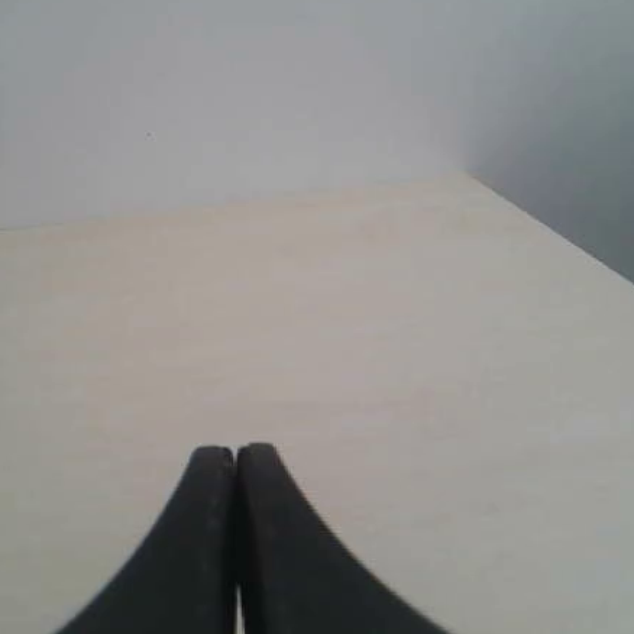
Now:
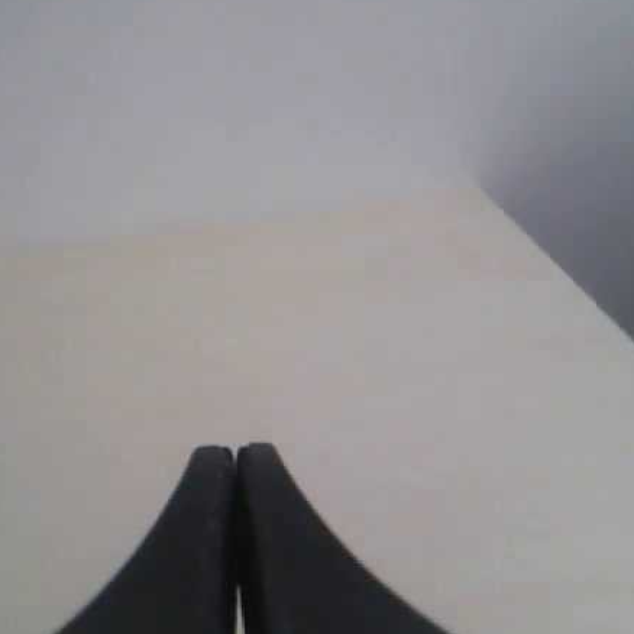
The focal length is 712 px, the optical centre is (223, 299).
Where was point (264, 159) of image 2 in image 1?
[256, 142]
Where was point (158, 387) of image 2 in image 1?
[153, 326]
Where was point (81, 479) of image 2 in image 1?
[75, 398]
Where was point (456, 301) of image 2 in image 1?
[446, 257]
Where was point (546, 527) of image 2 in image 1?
[541, 423]
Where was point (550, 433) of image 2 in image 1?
[542, 352]
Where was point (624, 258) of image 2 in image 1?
[613, 257]
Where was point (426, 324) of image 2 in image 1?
[416, 275]
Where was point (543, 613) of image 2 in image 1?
[542, 490]
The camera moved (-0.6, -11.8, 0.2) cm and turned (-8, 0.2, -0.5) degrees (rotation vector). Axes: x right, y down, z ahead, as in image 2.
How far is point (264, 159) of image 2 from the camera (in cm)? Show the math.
Same point in image 1: (256, 142)
Lens distortion: small
Without the rotation = (256, 142) rotated by (8, -0.2, 0.5) degrees = (257, 34)
Shift in y = 34 - 159 = -125 px
Pixels from centre = 34 - 299 = -265 px
Depth = (focal length · move down - pixels from centre · move ahead) / shift = (712 · (-11.8) - (-265) · 0.2) / (-125) = (-8401.6 - (-53)) / (-125) = -8348.6 / (-125) = 66.8 cm
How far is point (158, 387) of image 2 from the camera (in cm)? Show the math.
Same point in image 1: (153, 326)
Lens distortion: small
Without the rotation = (153, 326) rotated by (8, -0.2, 0.5) degrees = (150, 226)
Shift in y = 226 - 387 = -161 px
Pixels from centre = 226 - 299 = -73 px
Depth = (focal length · move down - pixels from centre · move ahead) / shift = (712 · (-11.8) - (-73) · 0.2) / (-161) = (-8401.6 - (-14.6)) / (-161) = -8387 / (-161) = 52.1 cm
